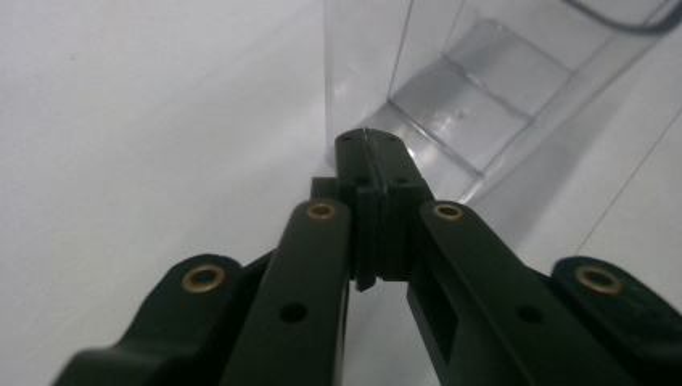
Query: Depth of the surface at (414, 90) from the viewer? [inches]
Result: 6.4 in
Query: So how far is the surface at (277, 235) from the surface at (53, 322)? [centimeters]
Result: 8.1 cm
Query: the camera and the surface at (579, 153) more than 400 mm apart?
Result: no
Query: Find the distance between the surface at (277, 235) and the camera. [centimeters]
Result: 13.4 cm
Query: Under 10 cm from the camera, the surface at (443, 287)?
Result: yes
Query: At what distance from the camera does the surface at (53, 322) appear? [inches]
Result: 4.7 in
